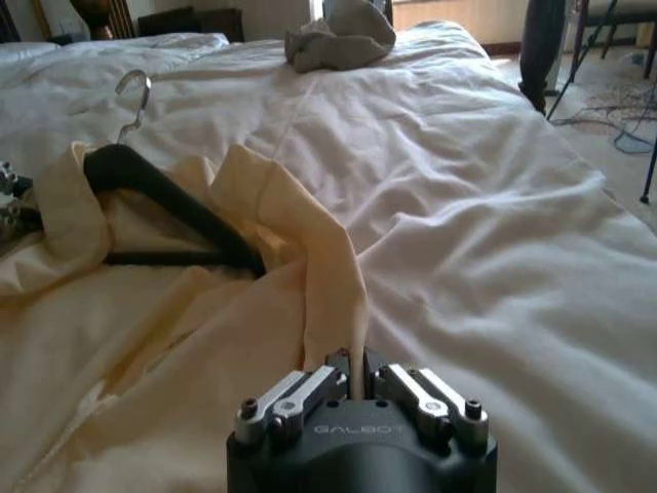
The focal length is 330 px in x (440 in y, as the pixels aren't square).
Which of the two, the spot at 499,219 or the spot at 498,374, is further from the camera? The spot at 499,219.
how far away is the spot at 137,298 from the camera in this shot
(in centimetres) 31 centimeters.
From where this photo was taken, how far away is the spot at 66,267, in centimetres? 33 centimeters.
For this photo, is the spot at 192,346 or the spot at 628,76 closer to the camera? The spot at 192,346.
From the camera's point of view, is the spot at 210,147 more than 20 centimeters away? Yes.
Find the real distance, not the image one, between the spot at 498,374 and the spot at 192,346. (in centimetres) 20 centimeters.
